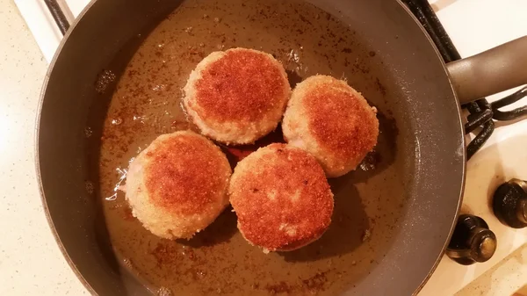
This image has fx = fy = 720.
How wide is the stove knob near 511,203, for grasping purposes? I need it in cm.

approximately 3.5 cm

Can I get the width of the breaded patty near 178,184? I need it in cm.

approximately 7.4 cm

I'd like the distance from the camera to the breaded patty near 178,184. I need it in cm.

approximately 49.3 cm

